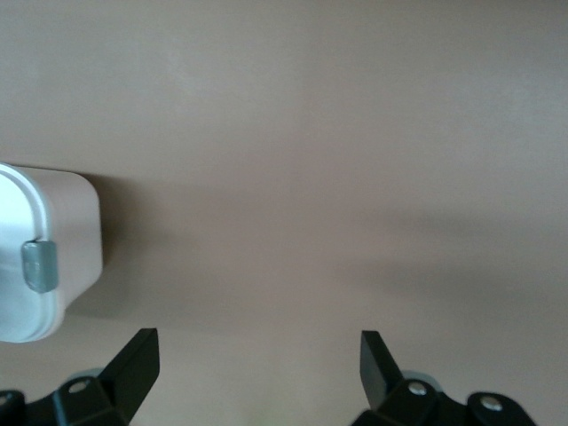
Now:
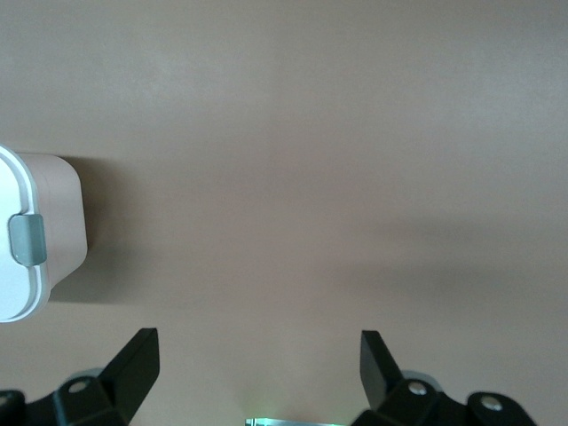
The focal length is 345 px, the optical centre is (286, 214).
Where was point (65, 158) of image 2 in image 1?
[85, 175]
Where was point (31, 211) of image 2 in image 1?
[44, 238]
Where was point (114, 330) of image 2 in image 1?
hidden
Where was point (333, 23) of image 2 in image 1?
[366, 48]
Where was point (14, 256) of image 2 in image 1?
[28, 283]
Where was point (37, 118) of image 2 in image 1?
[59, 133]
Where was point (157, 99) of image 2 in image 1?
[178, 120]
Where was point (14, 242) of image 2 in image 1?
[27, 270]
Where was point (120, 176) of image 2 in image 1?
[137, 195]
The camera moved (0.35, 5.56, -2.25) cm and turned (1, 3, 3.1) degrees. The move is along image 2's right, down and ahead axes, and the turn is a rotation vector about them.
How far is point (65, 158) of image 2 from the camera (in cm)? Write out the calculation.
Match in image 1: (85, 175)
Lens distortion: small
Without the rotation = (85, 175) rotated by (-1, -3, -3.1) degrees = (59, 192)
Shift in y = 192 - 158 = 34 px
Pixels from centre = 192 - 214 = -22 px
Depth = (focal length × move down - pixels from centre × move ahead) / shift = (345 × 5.56 - (-22) × (-2.25)) / 34 = (1918.2 - 49.5) / 34 = 1868.7 / 34 = 55.0 cm
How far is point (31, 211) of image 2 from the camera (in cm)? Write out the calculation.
Match in image 1: (44, 238)
Lens distortion: small
Without the rotation = (44, 238) rotated by (-1, -3, -3.1) degrees = (17, 259)
Shift in y = 259 - 211 = 48 px
Pixels from centre = 259 - 214 = 45 px
Depth = (focal length × move down - pixels from centre × move ahead) / shift = (345 × 5.56 - 45 × (-2.25)) / 48 = (1918.2 - (-101.25)) / 48 = 2019.45 / 48 = 42.1 cm
